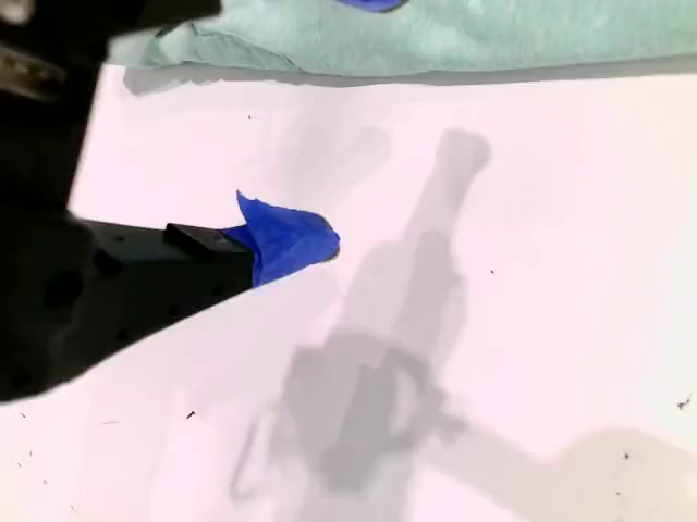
Question: Need the farther of point (x=181, y=374) and point (x=62, y=409) from the camera.
Answer: Point (x=62, y=409)

Question: Which one is deeper in the image, point (x=113, y=454) or point (x=317, y=332)?
Answer: Point (x=113, y=454)

Question: What's the camera depth reading for point (x=272, y=425), in cm?
Answer: 15.1 centimeters

Question: Looking at this photo, what's the depth of point (x=255, y=310), in cm?
Answer: 16.7 centimeters

Question: Please report the distance between the lens and point (x=326, y=351). (Unit: cm)
Answer: 14.6 centimeters

Question: Find the real distance, not the image one, between point (x=255, y=310) and point (x=317, y=332). (Unit: cm)
Answer: 3.2 centimeters

Question: How far are point (x=113, y=454) and point (x=181, y=374) from each other, in cm?
Answer: 5.7 centimeters

